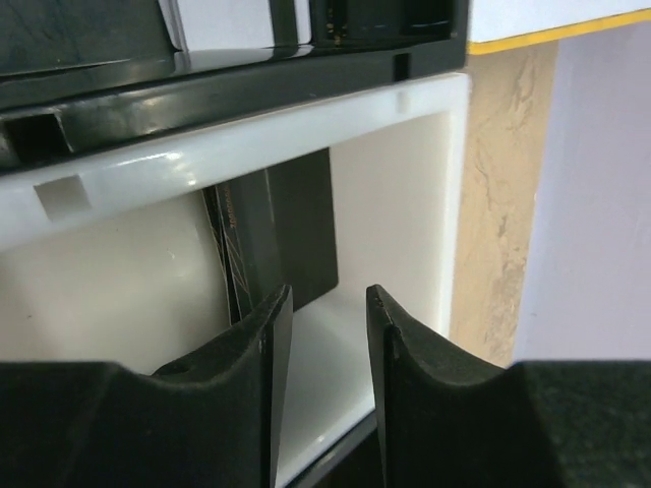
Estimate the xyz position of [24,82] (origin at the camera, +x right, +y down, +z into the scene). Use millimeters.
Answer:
(-78, -42, 100)

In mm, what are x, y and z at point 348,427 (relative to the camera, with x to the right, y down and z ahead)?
(6, 68, 152)

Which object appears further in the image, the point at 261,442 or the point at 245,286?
the point at 245,286

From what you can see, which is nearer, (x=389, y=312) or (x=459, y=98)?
(x=389, y=312)

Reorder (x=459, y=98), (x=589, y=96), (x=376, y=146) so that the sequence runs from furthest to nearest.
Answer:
(x=589, y=96) → (x=376, y=146) → (x=459, y=98)

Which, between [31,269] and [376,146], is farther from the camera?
[376,146]

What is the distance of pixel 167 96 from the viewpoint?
2.82 inches

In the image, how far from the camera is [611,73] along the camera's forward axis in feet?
1.140

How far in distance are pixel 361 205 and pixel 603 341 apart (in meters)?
0.424

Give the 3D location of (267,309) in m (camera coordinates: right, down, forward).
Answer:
(-0.019, 0.017, 0.114)

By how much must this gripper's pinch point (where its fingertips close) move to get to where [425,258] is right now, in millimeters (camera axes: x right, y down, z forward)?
(39, -12, 15)

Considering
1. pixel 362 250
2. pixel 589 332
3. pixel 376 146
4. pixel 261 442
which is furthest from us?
pixel 589 332

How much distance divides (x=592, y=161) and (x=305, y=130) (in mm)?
396

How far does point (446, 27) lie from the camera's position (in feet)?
0.404

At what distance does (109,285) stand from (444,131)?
134 millimetres

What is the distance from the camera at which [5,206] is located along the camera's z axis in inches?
2.38

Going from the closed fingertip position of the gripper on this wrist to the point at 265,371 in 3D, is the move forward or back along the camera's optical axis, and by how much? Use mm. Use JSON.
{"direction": "back", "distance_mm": 64}

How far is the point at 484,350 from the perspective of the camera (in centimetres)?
45.6

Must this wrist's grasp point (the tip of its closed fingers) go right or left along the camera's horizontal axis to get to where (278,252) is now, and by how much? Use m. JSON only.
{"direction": "left", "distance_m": 0.023}

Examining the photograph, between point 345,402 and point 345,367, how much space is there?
0.019 meters

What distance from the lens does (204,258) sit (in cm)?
17.1

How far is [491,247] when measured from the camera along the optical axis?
38.1 cm

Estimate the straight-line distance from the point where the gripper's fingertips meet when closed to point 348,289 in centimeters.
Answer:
6.2

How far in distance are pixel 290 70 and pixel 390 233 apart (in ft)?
0.322

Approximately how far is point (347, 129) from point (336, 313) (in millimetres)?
122

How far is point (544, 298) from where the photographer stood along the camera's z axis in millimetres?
489

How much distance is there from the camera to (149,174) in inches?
2.87
